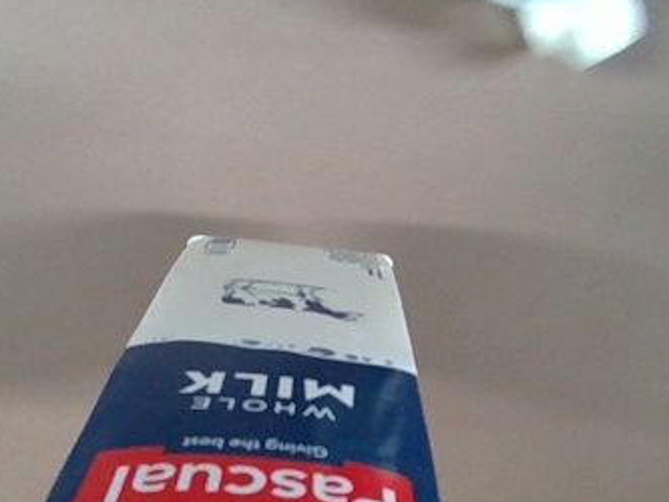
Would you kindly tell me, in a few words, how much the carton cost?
Can't tell from the photo
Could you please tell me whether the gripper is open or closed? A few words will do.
Can't tell; no gripper visible
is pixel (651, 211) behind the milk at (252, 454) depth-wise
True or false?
True.
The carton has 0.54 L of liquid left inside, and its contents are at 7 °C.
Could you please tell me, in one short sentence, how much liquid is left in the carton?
The carton has 0.54 L of liquid left.
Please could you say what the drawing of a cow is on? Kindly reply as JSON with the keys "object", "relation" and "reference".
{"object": "drawing of a cow", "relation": "on", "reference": "carton"}
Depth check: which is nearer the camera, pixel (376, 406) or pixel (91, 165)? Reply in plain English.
Pixel (376, 406) is the nearer one.
